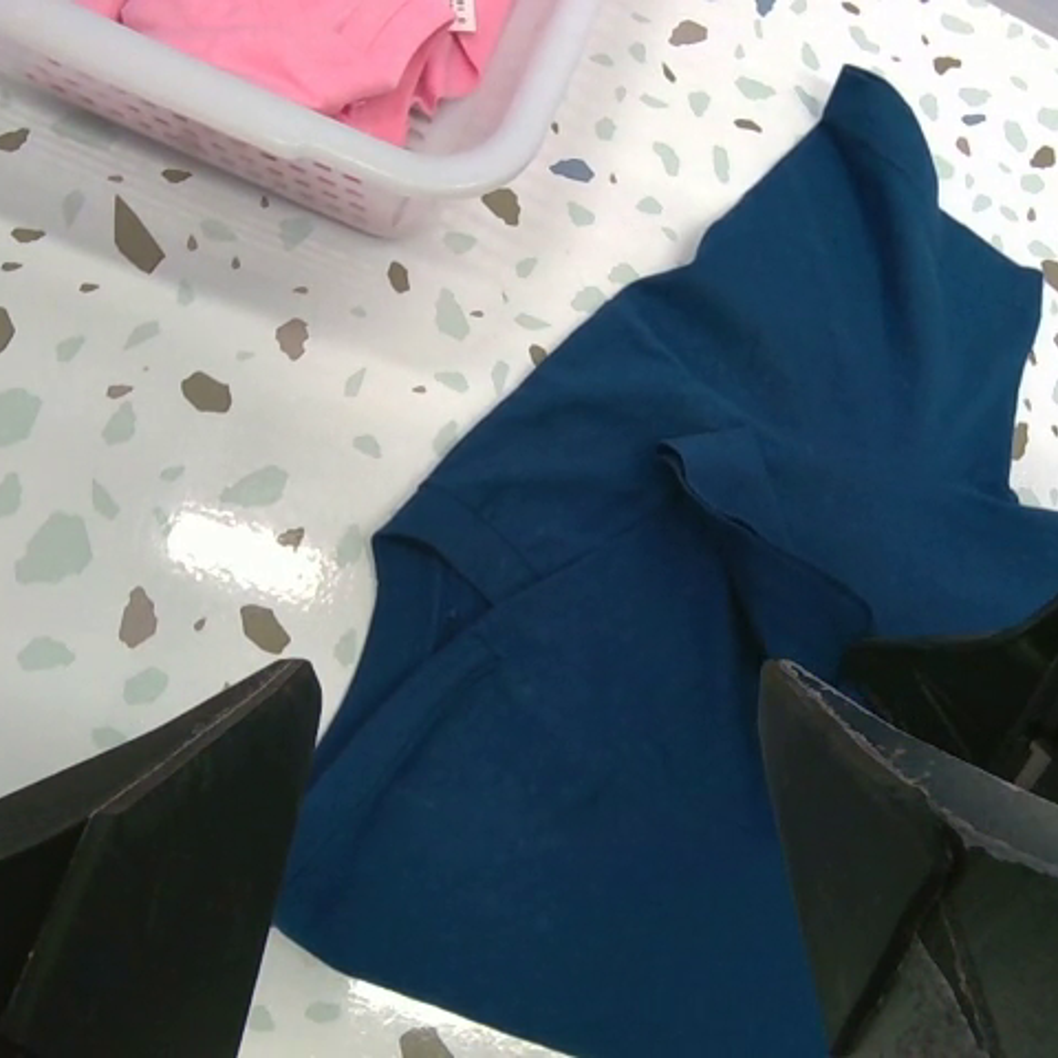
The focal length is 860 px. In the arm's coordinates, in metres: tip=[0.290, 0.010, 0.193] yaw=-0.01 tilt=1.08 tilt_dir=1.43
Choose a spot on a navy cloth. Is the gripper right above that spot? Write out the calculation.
Navy cloth: pixel (752, 468)
Going straight down, the gripper lands at: (436, 704)
Gap right in the image ~ 0.131 m
Gap up in the image ~ 0.101 m
Image right, in the arm's axes = (cos(yaw), sin(yaw)) = (cos(-0.01), sin(-0.01)) = (1.000, -0.010)
Image up, in the arm's axes = (-sin(yaw), cos(yaw)) = (0.010, 1.000)
Move = gap right * image right + gap up * image up = 0.131 * (1.000, -0.010) + 0.101 * (0.010, 1.000) = (0.132, 0.100) m
Target = tip + move = (0.290, 0.010) + (0.132, 0.100) = (0.422, 0.110) m
Length of the move = sqrt(0.132**2 + 0.100**2) = 0.166 m
Lined up (within 0.02 m)? 0.166 >= 0.02, so no
